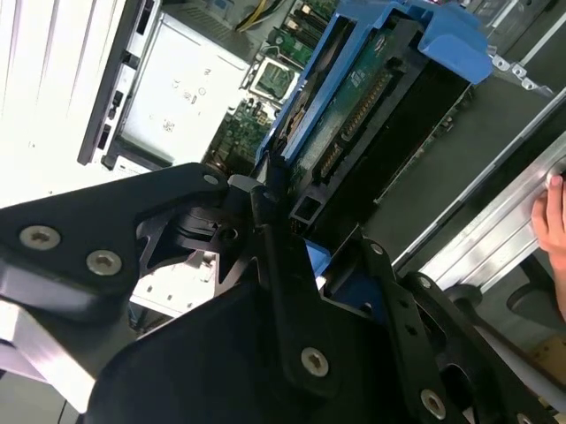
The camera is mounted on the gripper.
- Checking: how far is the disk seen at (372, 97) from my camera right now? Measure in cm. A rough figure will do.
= 10
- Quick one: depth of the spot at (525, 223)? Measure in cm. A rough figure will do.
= 56
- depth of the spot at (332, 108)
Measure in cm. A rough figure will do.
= 12
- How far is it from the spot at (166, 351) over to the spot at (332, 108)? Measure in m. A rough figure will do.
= 0.10
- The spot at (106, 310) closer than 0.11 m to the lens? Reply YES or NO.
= YES
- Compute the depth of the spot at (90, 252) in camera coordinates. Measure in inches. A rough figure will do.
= 3
